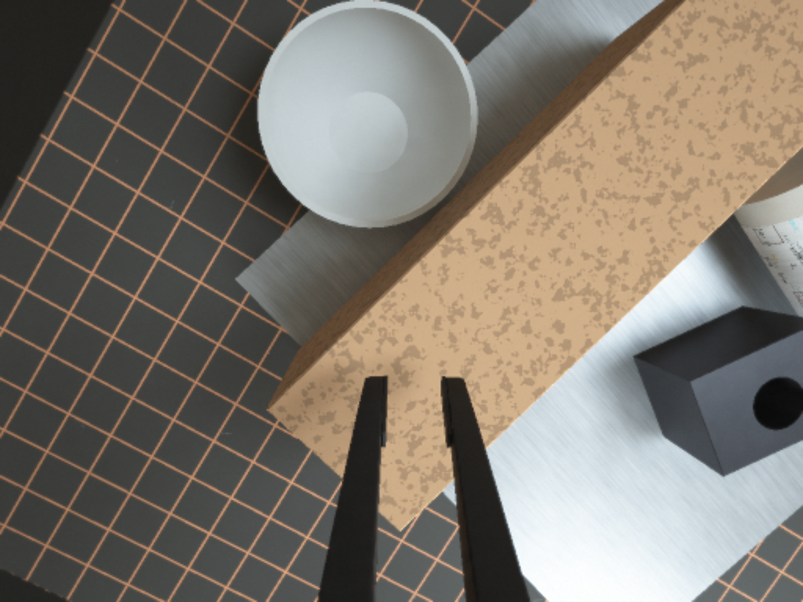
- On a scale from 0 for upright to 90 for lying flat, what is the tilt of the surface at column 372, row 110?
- 90°.
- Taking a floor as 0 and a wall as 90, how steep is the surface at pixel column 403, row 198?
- 55°.
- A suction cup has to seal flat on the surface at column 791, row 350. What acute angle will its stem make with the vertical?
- 0°.
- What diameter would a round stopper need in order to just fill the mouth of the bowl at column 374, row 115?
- 100 millimeters.
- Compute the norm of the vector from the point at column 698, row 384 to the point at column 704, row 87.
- 149 millimeters.
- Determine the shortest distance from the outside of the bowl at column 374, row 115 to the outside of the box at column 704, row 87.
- 6 millimeters.
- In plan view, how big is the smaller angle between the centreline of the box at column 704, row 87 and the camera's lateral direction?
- 44°.
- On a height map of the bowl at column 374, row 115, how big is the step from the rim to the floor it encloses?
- 39 millimeters.
